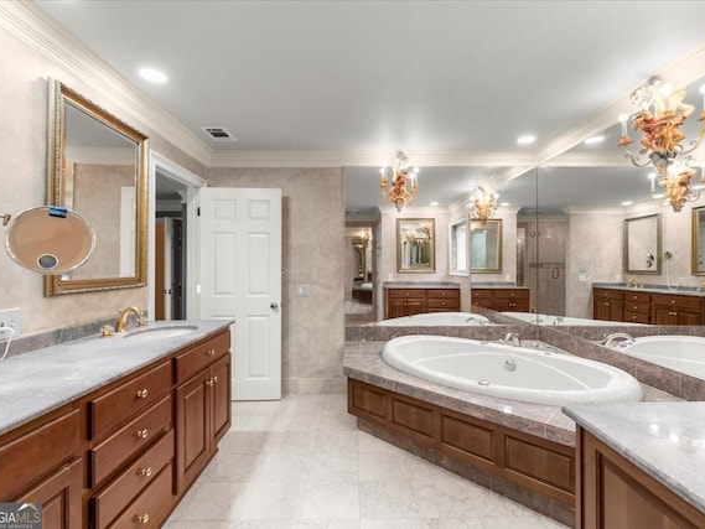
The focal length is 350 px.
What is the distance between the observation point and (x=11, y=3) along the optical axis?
152 cm

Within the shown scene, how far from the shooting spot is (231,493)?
2019 millimetres

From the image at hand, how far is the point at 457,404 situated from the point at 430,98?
200 centimetres

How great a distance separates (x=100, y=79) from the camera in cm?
204

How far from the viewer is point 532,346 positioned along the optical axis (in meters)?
3.10

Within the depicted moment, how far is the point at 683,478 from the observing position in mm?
695

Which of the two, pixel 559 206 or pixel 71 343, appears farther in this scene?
pixel 559 206

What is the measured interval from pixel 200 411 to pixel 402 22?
2.33m

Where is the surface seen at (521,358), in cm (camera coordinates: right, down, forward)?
(138, 77, 282)

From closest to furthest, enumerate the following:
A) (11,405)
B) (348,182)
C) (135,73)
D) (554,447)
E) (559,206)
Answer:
(11,405)
(554,447)
(135,73)
(559,206)
(348,182)

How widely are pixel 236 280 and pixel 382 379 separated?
5.60 ft

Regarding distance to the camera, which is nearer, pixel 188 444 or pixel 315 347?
pixel 188 444

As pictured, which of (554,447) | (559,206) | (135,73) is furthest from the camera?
(559,206)

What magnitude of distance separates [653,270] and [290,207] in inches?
117

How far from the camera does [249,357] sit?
11.0 ft

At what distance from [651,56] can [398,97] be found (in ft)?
4.61

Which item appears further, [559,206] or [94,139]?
[559,206]

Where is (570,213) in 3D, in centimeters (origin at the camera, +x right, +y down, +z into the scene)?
(185, -43, 291)

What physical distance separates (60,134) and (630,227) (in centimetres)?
346

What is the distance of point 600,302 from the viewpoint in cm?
262

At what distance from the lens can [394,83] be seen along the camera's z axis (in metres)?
2.20

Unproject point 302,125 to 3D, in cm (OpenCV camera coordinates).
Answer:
(-40, -114, 286)

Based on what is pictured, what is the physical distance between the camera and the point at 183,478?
6.08 feet
